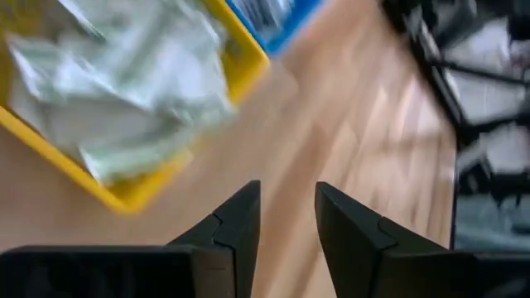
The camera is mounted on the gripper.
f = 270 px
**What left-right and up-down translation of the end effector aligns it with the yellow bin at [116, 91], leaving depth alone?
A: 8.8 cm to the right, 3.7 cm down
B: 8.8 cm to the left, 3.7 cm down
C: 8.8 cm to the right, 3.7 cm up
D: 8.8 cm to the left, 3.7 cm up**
D

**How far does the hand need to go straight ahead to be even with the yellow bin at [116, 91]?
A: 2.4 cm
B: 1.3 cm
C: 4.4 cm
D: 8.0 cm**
C

